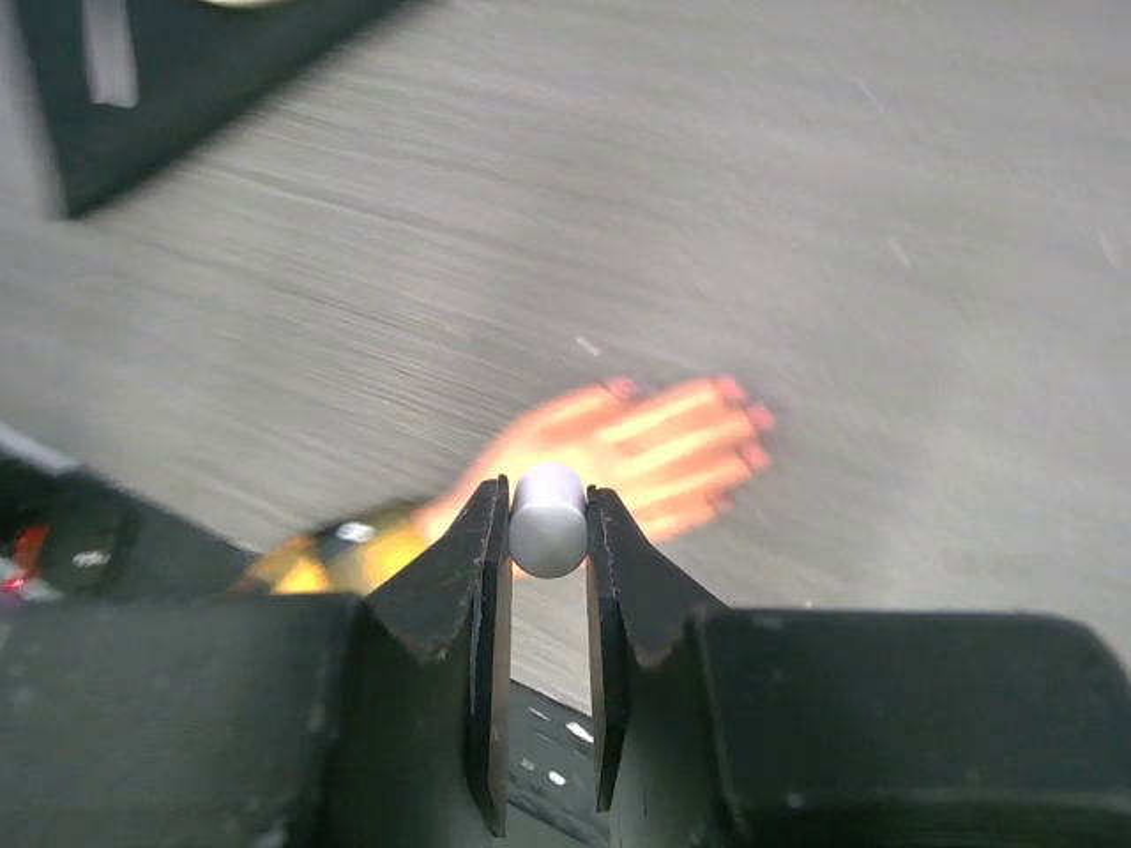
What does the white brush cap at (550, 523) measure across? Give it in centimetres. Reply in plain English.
I'd estimate 1.3 cm.
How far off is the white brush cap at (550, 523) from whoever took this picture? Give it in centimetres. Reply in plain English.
That's 12.4 cm.
